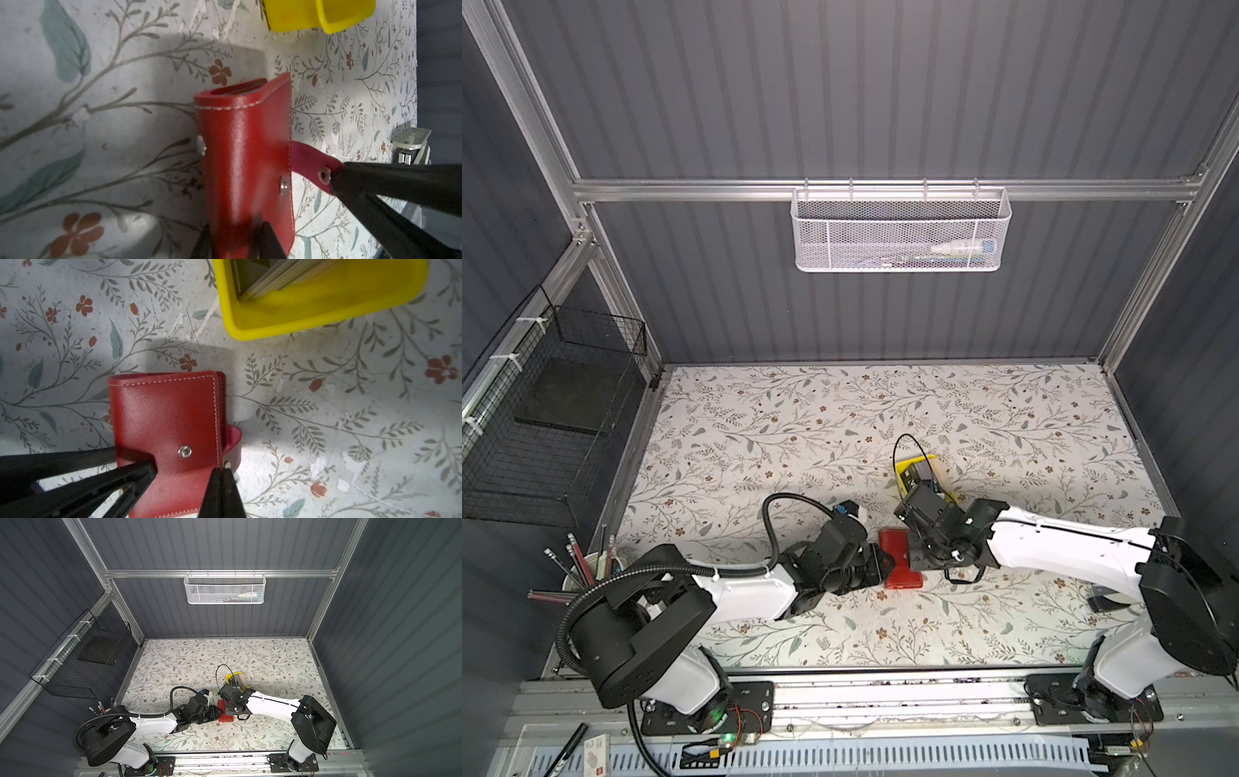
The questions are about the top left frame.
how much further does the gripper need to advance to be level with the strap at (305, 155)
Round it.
0.04 m.
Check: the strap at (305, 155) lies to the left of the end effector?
Nope.
